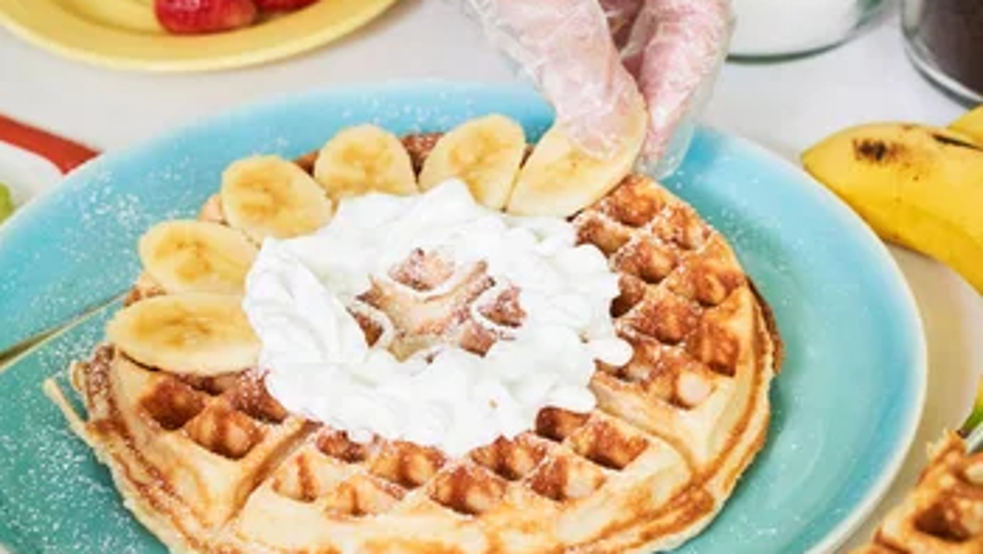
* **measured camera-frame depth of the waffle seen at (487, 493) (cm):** 99.5
